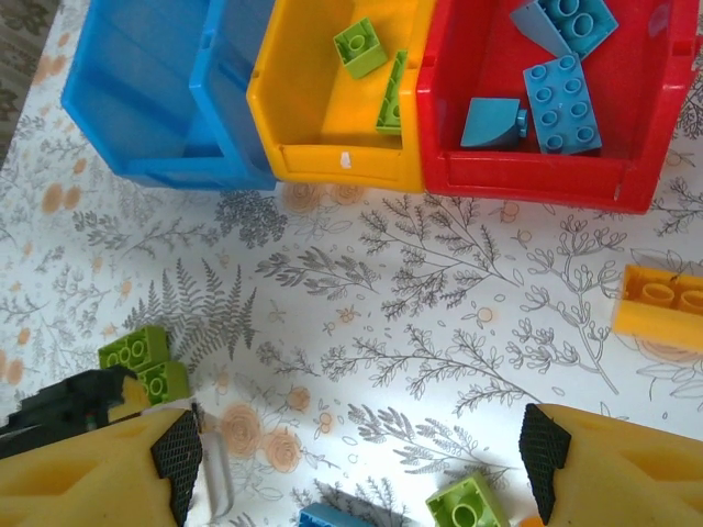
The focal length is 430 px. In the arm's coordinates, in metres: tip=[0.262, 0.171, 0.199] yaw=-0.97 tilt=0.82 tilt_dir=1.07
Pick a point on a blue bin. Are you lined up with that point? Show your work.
Blue bin: pixel (166, 100)
Going straight down, the gripper lands at: (494, 397)
Gap right in the picture ≈ -0.258 m
Gap up in the picture ≈ 0.263 m
Picture right, in the arm's axes = (cos(yaw), sin(yaw)) = (cos(-0.97), sin(-0.97)) = (0.565, -0.825)
Picture up, in the arm's axes = (-sin(yaw), cos(yaw)) = (0.825, 0.565)
Move = gap right * picture right + gap up * picture up = -0.258 * (0.565, -0.825) + 0.263 * (0.825, 0.565) = (0.071, 0.361) m
Goal = tip + move = (0.262, 0.171) + (0.071, 0.361) = (0.333, 0.532) m
Distance to move = sqrt(0.071^2 + 0.361^2) = 0.368 m
Lined up (within 0.02 m)? 0.368 >= 0.02, so no
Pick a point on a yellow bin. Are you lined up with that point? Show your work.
Yellow bin: pixel (339, 164)
Going straight down, the gripper lands at: (494, 397)
Gap right in the picture ≈ -0.080 m
Gap up in the picture ≈ 0.154 m
Picture right, in the arm's axes = (cos(yaw), sin(yaw)) = (cos(-0.97), sin(-0.97)) = (0.565, -0.825)
Picture up, in the arm's axes = (-sin(yaw), cos(yaw)) = (0.825, 0.565)
Move = gap right * picture right + gap up * picture up = -0.080 * (0.565, -0.825) + 0.154 * (0.825, 0.565) = (0.082, 0.153) m
Goal = tip + move = (0.262, 0.171) + (0.082, 0.153) = (0.344, 0.324) m
Distance to move = sqrt(0.082^2 + 0.153^2) = 0.174 m
Lined up (within 0.02 m)? 0.174 >= 0.02, so no
